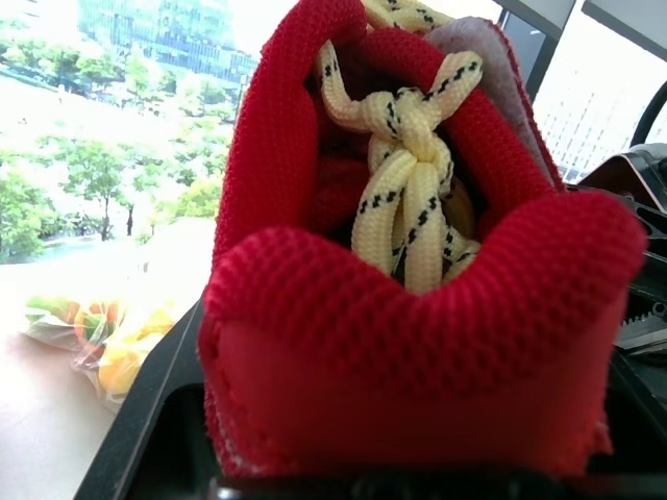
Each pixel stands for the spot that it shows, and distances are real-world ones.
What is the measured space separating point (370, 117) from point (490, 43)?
0.025 meters

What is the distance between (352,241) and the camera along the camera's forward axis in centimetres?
6.4

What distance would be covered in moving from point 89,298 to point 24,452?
0.421ft

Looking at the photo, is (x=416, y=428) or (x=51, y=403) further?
(x=51, y=403)

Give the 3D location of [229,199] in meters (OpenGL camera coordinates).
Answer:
(-0.015, 0.008, -0.061)

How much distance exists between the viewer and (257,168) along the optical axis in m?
0.061

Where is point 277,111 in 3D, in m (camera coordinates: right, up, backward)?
(-0.008, 0.021, -0.062)

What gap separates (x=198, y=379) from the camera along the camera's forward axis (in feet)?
0.211

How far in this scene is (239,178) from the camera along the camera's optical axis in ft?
0.199

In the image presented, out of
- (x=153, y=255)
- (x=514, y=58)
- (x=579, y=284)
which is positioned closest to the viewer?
(x=579, y=284)

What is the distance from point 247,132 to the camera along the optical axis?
61mm

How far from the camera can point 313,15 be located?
0.066m

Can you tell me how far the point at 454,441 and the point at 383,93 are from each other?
0.175 feet

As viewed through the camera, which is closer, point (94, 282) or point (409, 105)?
point (409, 105)

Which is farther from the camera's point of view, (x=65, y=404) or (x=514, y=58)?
(x=65, y=404)

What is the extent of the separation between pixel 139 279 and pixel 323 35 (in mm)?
395

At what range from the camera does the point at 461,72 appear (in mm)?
67

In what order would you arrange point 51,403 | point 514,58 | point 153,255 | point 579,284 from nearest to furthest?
point 579,284
point 514,58
point 51,403
point 153,255

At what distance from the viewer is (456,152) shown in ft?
0.226

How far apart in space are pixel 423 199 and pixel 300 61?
29mm

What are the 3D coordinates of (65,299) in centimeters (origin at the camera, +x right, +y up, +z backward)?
(-24.5, -4.2, -37.3)

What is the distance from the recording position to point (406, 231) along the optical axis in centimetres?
6.3
